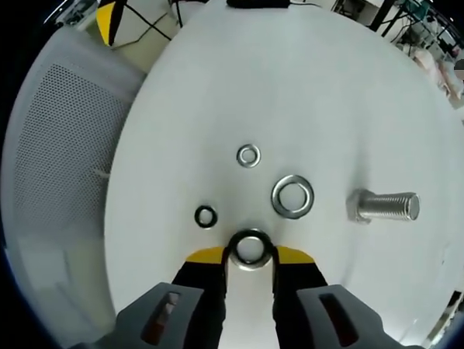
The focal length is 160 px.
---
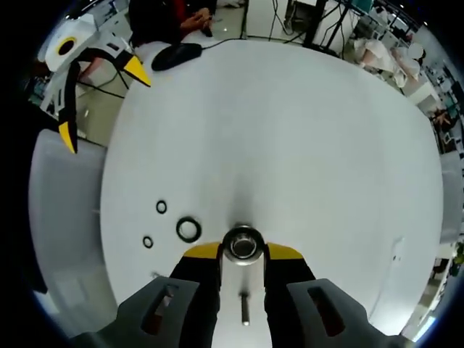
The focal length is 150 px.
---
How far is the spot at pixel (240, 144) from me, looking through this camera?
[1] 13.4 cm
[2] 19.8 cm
2
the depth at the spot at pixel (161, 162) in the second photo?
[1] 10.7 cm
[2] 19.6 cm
2
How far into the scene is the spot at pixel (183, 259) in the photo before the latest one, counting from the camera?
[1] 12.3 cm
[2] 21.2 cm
1
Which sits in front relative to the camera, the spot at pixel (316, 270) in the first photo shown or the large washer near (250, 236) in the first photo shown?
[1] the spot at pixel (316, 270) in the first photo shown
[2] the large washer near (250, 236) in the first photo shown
1
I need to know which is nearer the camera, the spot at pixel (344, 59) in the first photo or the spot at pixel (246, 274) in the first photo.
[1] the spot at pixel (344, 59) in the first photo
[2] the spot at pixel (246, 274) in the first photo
2
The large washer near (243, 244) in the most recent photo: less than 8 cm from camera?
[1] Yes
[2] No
2
